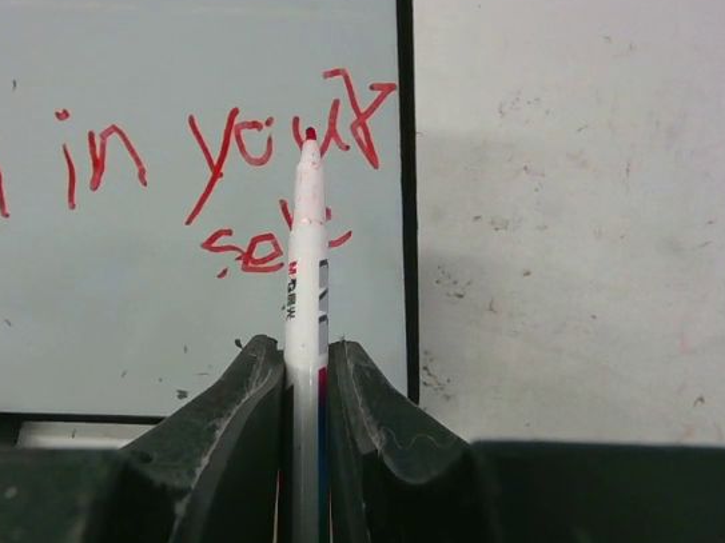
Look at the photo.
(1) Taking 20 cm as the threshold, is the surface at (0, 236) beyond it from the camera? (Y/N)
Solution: Y.
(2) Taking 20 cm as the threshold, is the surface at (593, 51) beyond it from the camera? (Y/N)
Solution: Y.
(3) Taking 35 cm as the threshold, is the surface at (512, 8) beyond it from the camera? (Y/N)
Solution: Y.
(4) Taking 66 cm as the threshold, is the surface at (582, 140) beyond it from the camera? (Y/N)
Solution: N.
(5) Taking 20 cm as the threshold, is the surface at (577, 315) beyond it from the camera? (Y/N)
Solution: Y.
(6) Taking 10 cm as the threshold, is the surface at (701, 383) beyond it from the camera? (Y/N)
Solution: Y.
